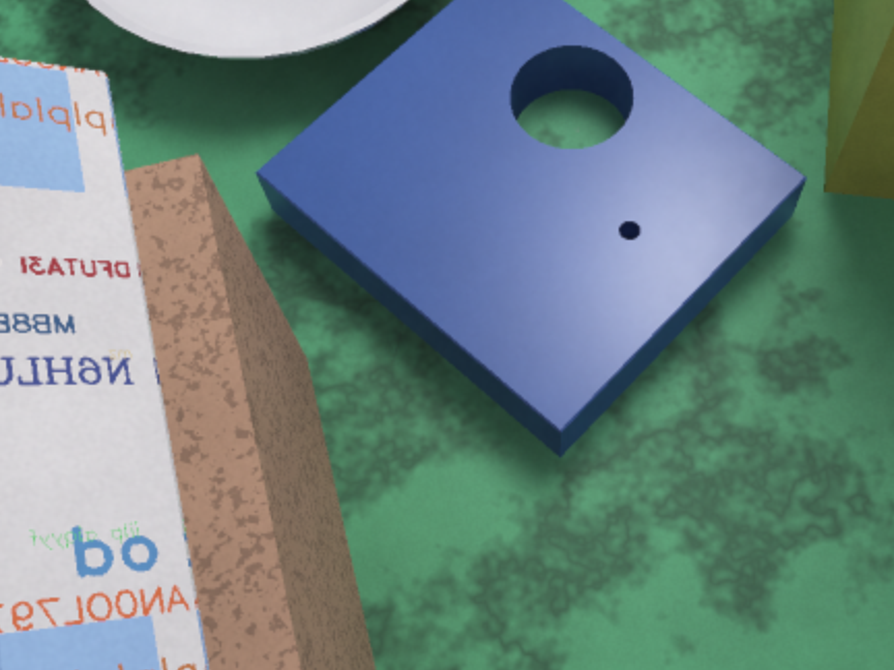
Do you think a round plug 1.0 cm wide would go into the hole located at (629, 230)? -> no
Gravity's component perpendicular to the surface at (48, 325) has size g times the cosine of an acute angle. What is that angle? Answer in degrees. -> 32
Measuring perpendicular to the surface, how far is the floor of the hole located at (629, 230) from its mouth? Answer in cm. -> 0.7
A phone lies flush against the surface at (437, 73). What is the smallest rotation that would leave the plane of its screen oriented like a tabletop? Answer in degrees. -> 0
